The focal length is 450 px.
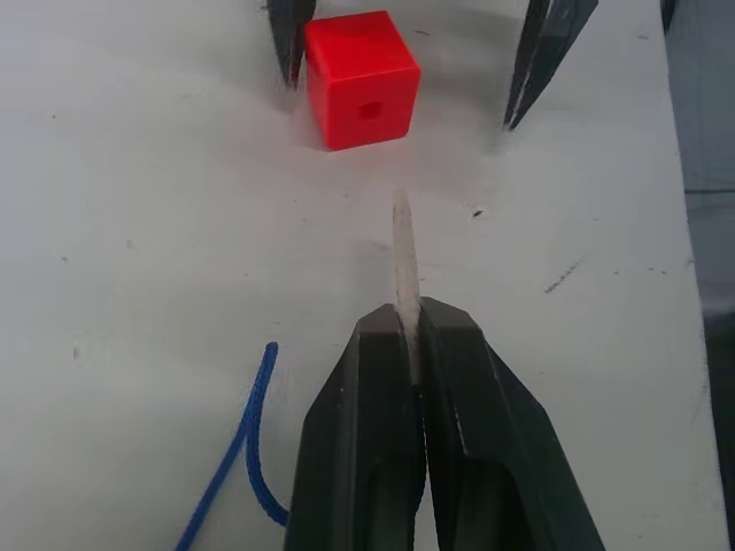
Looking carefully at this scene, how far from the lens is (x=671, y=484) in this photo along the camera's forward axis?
112 mm

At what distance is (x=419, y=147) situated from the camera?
15.3 centimetres

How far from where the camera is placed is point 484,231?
0.140 m

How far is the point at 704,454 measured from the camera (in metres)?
0.116

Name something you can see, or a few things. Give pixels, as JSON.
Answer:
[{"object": "lace", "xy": [404, 247]}]

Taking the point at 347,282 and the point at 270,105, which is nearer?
the point at 347,282

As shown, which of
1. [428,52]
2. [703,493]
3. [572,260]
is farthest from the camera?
[428,52]

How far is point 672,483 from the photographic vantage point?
0.112 meters

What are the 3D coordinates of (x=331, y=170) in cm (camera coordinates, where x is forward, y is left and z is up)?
(14.6, 1.2, 3.3)

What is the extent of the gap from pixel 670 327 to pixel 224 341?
0.414 ft

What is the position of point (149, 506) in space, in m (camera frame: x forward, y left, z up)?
(0.101, 0.050, -0.053)

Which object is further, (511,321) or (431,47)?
(431,47)

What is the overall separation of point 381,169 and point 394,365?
0.090 m

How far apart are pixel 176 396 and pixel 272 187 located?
67mm

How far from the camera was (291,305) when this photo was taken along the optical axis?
0.124 meters

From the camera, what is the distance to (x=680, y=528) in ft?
0.353

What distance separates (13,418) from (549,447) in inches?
4.73

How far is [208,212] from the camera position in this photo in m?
0.135
